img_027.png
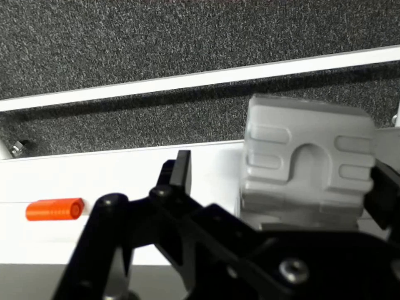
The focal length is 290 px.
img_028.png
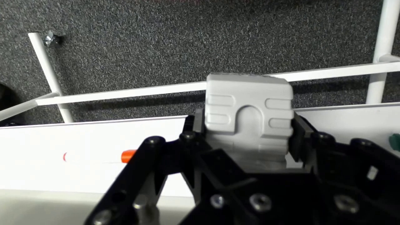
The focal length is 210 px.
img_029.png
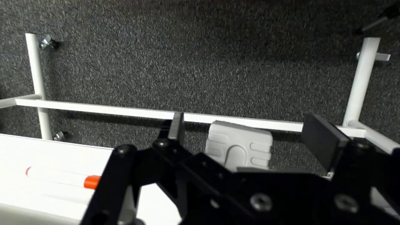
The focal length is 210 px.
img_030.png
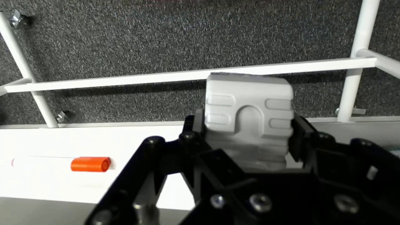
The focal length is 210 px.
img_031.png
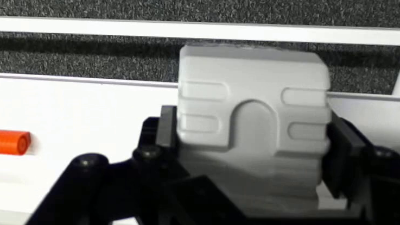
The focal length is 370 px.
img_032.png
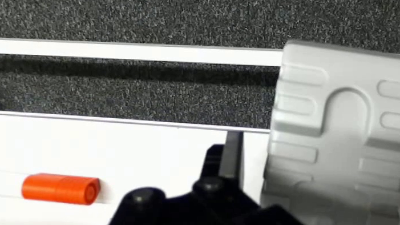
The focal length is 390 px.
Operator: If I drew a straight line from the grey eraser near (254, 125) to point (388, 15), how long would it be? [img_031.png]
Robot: Approximately 81.1 centimetres
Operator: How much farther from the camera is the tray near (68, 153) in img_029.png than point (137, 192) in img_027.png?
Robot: 5.8 centimetres
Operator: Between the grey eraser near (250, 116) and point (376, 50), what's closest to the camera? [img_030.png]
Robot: The grey eraser near (250, 116)
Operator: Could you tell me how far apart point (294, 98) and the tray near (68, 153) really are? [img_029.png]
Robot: Approximately 78.4 centimetres
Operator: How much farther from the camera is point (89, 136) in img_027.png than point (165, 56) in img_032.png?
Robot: 32.3 centimetres
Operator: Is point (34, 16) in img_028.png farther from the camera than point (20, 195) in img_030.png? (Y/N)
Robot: Y
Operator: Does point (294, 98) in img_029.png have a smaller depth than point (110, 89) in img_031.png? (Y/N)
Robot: N
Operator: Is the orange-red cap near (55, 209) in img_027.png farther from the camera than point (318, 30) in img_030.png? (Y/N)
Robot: N
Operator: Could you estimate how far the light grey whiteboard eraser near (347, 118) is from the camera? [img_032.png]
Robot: Approximately 14.4 centimetres
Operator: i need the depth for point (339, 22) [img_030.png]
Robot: Approximately 71.5 centimetres
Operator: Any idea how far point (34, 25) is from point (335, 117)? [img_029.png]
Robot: Approximately 137.4 centimetres
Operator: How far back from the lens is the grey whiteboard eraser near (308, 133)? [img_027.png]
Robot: Approximately 13.8 centimetres
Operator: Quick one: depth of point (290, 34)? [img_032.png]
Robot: Approximately 83.5 centimetres
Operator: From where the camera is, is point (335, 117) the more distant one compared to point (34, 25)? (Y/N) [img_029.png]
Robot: N
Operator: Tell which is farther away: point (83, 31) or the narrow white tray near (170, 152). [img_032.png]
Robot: Point (83, 31)
